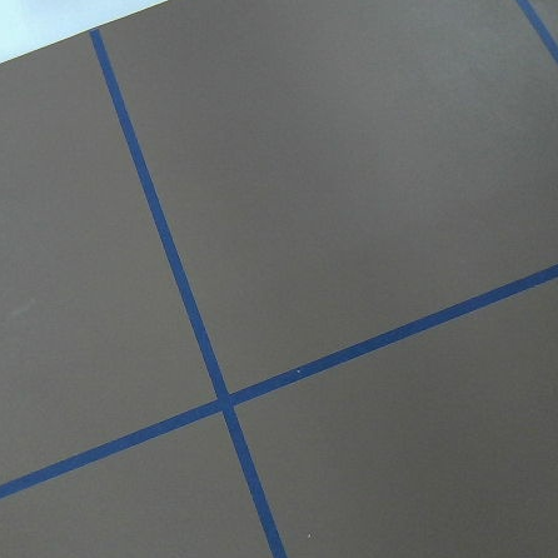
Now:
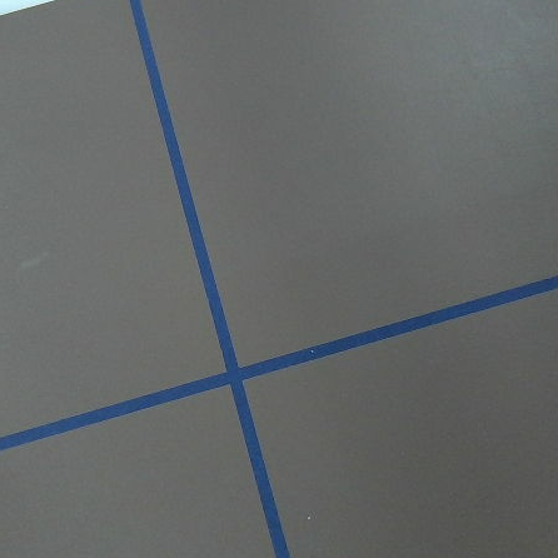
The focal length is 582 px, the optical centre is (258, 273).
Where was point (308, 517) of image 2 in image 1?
[309, 535]
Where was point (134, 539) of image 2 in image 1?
out of view
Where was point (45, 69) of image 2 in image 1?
[19, 122]
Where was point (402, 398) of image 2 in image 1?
[390, 409]
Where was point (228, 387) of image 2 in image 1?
[220, 414]
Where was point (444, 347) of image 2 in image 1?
[427, 354]
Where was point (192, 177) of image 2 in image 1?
[168, 212]
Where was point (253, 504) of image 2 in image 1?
[254, 527]
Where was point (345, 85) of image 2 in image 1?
[309, 110]
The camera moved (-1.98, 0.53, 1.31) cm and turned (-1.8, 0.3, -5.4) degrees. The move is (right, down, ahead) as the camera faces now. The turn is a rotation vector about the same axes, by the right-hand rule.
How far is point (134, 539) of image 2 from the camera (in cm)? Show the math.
Match in image 1: out of view, so can't triangulate
Depth ≈ 44.2 cm
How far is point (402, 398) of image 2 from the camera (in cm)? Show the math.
Match in image 1: (390, 409)
Lens distortion: small
With the camera's turn undone = (390, 409) rotated by (1.8, -0.3, 5.4) degrees = (373, 401)
Disparity in x = 373 − 402 = -29 px
Pixels from centre = 373 − 258 = 115 px
Depth = (focal length × move right − pixels from centre × move ahead) / disparity = (582 × (-1.98) − 115 × 1.31) / (-29) = (-1152.36 − 150.65) / (-29) = -1303.01 / (-29) = 44.9 cm
